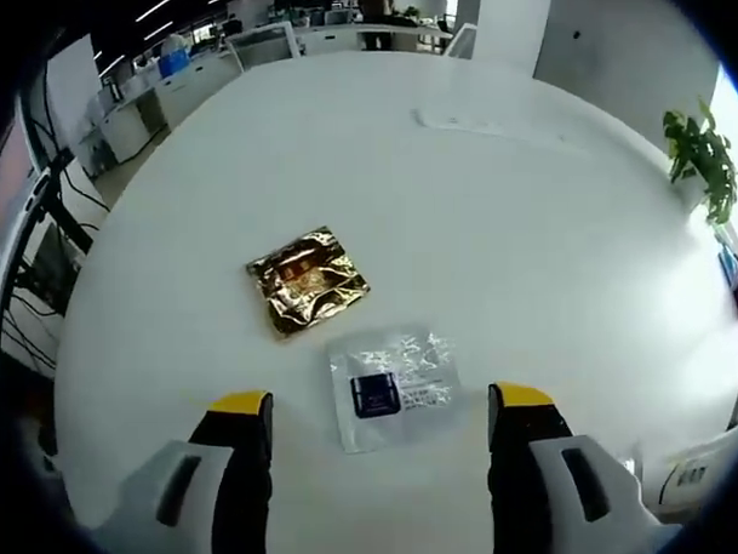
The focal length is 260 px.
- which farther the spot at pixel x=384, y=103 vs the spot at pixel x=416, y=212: the spot at pixel x=384, y=103
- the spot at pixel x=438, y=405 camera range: 120 millimeters
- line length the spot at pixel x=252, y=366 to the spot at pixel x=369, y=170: 184 millimeters
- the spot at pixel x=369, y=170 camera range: 217 millimeters
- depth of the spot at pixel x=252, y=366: 133 millimeters
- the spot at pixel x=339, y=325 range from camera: 145 millimeters
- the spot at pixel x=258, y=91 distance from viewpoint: 383 millimeters
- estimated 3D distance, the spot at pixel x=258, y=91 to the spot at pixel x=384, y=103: 292 millimeters
